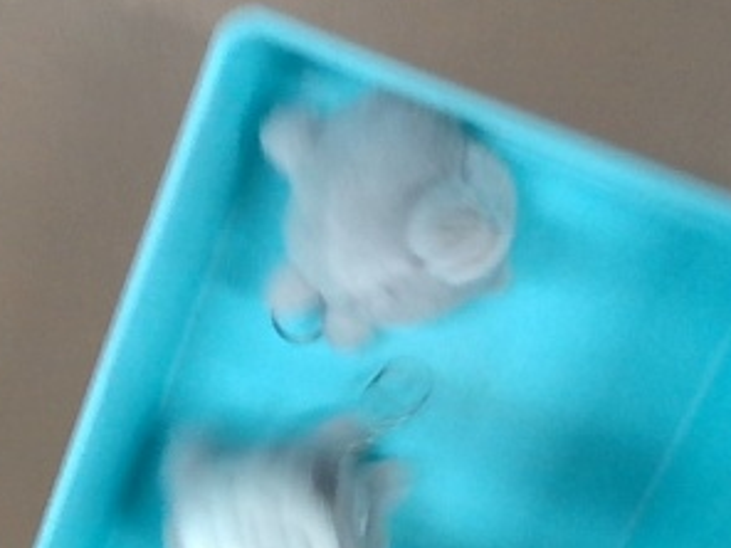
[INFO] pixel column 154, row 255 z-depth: 0.316 metres.
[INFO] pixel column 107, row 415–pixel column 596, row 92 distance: 0.232 metres.
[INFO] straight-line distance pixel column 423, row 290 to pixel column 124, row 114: 0.152 metres.
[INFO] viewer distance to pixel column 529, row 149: 0.403 metres.
